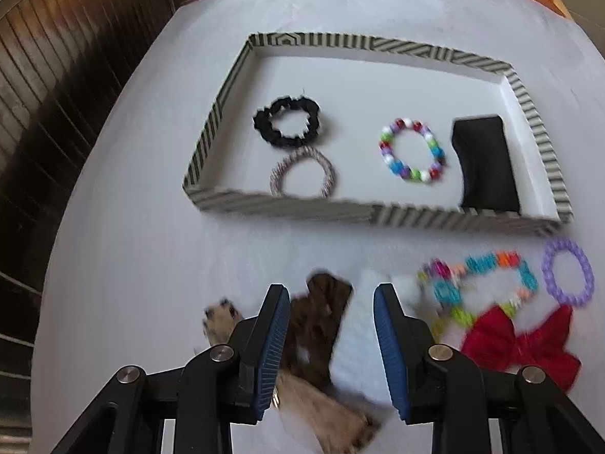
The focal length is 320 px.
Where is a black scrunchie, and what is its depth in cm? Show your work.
Position in the image: (262, 121)
Endpoints: (253, 122), (319, 122)
Span in the image = 319 - 253 = 66 px
Actual span: about 6.3 cm
Depth = focal length * actual span / span in the image = 320 * 6.3 / 66 = 30.5 cm
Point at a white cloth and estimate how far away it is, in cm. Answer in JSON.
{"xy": [139, 260], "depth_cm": 22.8}
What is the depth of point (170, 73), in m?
0.34
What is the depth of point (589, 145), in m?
0.32
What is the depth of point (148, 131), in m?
0.29
